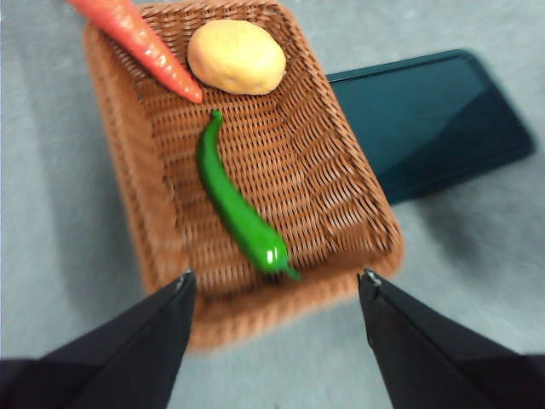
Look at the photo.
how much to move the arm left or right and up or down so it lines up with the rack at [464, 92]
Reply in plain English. I'd need a view that shows the rack, and this one doesn't.
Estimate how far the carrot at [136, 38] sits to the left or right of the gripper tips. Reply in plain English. Approximately 11.7cm to the left.
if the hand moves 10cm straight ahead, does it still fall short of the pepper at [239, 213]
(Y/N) Y
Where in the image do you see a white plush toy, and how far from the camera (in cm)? I can't spot any white plush toy.
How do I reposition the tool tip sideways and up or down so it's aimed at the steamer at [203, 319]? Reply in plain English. I don't see the steamer anywhere in the frame.
